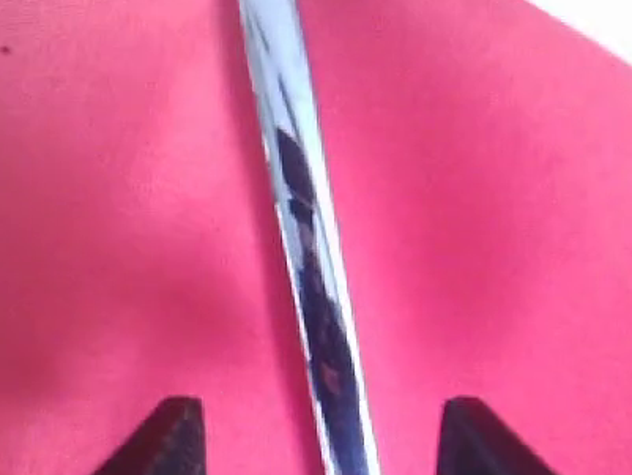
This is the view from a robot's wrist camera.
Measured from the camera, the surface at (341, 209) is 14.0 cm away.
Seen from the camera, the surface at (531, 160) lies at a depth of 14.1 cm.
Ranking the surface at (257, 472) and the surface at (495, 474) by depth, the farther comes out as the surface at (257, 472).
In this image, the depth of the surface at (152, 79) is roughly 13.8 cm.
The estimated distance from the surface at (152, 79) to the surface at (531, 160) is 7.0 cm.
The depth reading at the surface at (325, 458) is 14.2 cm.
